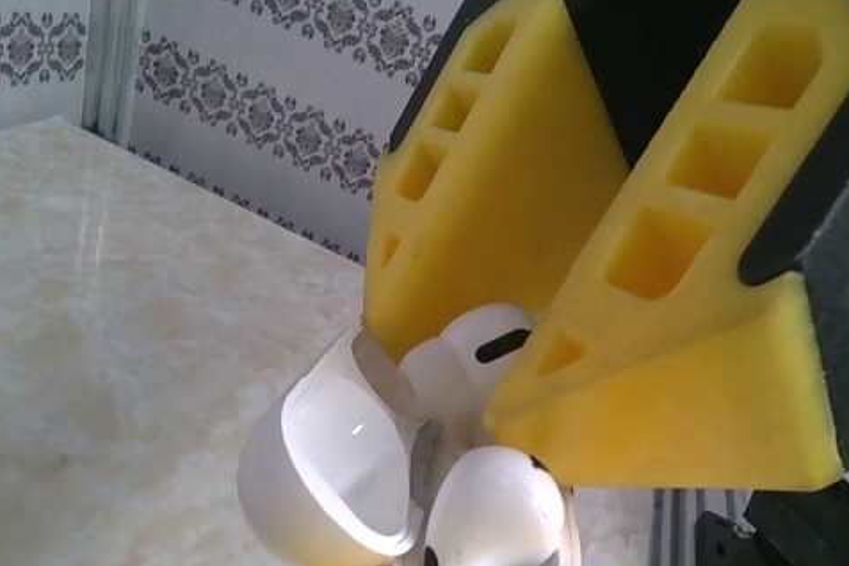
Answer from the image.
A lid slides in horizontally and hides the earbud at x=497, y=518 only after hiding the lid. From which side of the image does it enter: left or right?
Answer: left
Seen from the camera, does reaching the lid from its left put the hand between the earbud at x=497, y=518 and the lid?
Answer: no
